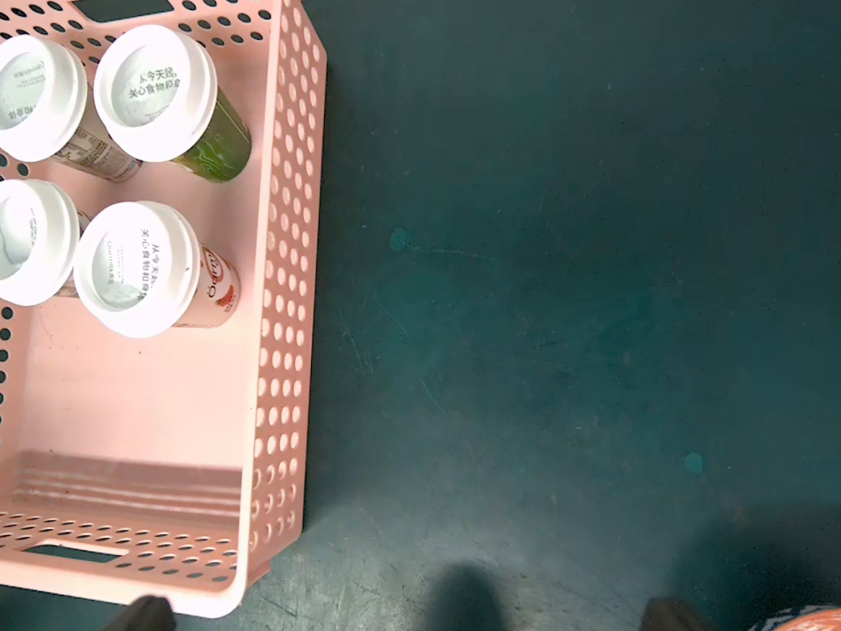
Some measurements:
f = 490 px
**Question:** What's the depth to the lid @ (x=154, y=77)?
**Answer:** The depth is 11.5 inches.

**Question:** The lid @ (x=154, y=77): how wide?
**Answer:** Something like 2.9 inches.

